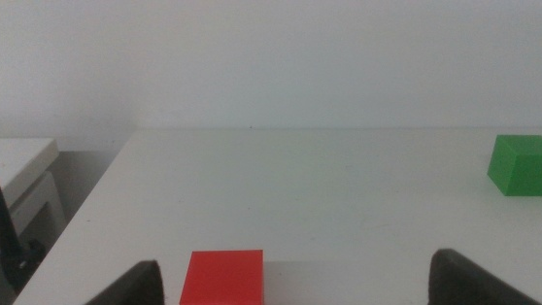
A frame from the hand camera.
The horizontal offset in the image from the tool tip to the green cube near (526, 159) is 10 in to the right.
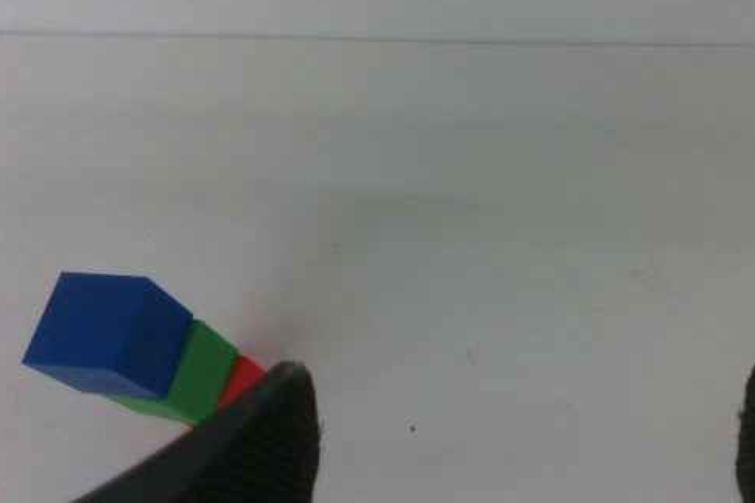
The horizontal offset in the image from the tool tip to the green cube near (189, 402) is 7 in to the left.
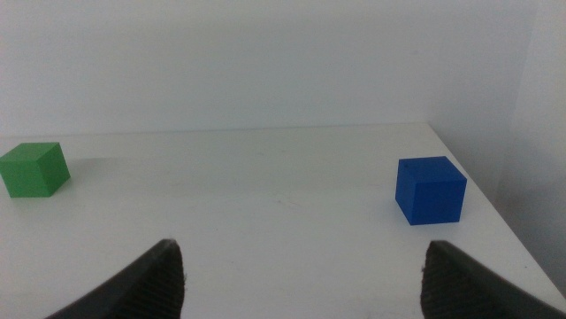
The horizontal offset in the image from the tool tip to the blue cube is 5 in to the right.
